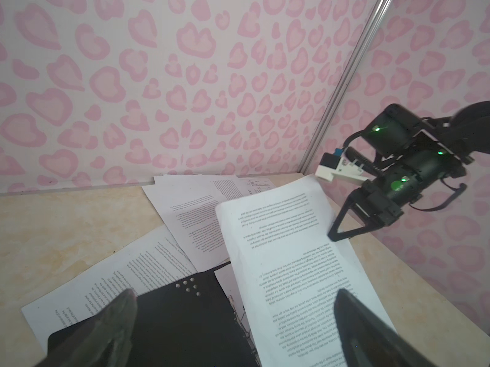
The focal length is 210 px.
Prompt: Does the TCP fall short of the sheet near (152, 263) after 200 mm along its heading? Answer in JSON.
Response: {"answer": true}

Prompt: I need to center on the sheet near (152, 263). Shift left or right? Answer in JSON.
Response: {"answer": "left"}

